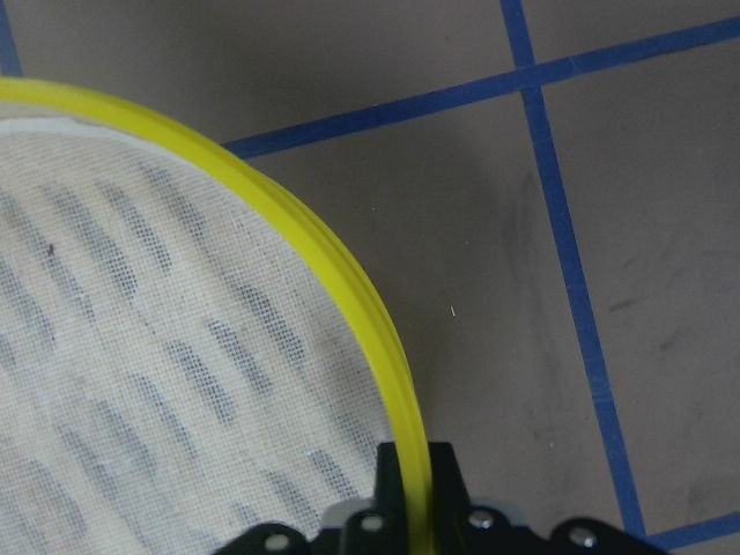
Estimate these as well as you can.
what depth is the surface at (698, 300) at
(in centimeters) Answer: roughly 26.0 cm
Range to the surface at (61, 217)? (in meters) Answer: roughly 0.159 m
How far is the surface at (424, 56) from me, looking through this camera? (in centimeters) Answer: roughly 25.6 cm
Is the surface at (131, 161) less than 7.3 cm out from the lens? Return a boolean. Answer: false
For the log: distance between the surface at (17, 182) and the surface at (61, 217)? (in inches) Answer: roughly 0.6 in
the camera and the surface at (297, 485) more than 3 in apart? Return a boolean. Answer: true
